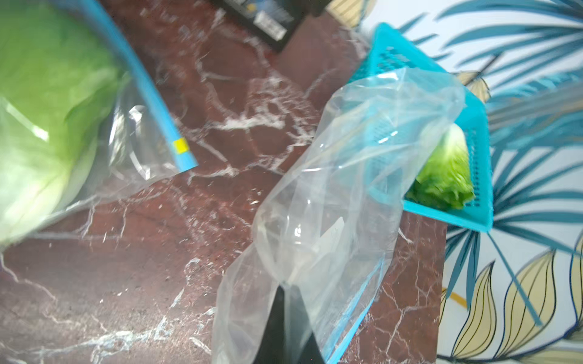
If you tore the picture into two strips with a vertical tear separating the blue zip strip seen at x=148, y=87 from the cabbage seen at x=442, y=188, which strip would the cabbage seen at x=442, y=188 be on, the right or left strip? right
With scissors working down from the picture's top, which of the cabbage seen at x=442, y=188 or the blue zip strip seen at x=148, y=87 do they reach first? the blue zip strip
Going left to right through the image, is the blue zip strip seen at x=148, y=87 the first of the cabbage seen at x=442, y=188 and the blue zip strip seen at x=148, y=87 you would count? yes
